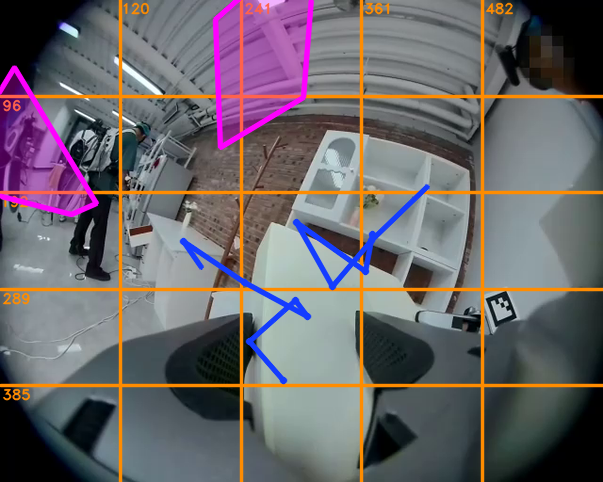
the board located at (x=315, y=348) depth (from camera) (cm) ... 7.4
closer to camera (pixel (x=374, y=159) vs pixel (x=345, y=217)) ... pixel (x=345, y=217)
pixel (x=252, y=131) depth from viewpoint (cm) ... 163.6
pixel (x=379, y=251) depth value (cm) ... 94.7
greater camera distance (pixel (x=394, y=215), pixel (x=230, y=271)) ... pixel (x=230, y=271)
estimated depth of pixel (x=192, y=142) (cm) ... 231.0
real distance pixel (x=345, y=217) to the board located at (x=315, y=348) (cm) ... 77.9
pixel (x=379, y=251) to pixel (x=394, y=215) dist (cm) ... 27.9
